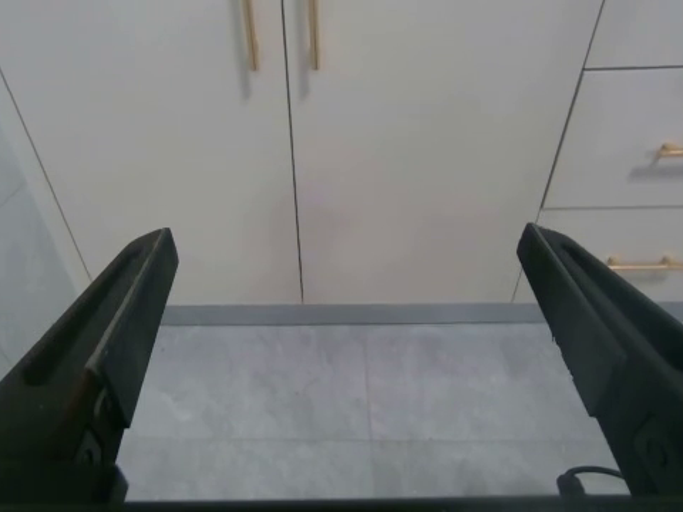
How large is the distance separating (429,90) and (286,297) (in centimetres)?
48.0

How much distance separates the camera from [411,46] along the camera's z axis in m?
0.649

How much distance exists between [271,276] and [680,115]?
0.730m

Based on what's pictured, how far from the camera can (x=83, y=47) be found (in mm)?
624

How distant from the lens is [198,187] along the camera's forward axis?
770 mm

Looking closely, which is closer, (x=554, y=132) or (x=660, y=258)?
(x=554, y=132)

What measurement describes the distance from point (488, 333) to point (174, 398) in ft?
2.236

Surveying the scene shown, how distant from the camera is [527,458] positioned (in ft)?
2.748

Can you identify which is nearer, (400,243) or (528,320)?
(400,243)

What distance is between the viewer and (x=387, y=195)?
31.41 inches

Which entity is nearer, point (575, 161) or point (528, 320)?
point (575, 161)

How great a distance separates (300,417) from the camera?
885 millimetres

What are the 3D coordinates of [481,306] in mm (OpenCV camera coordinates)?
(307, 111, 1034)

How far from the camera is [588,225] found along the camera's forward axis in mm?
859

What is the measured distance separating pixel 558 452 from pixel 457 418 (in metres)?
0.181

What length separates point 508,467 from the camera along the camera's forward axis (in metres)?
0.826

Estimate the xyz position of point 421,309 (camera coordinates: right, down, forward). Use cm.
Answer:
(17.8, 11.9, 104.3)

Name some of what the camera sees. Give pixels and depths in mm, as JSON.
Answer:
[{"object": "grey floor", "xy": [333, 400], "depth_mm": 916}]
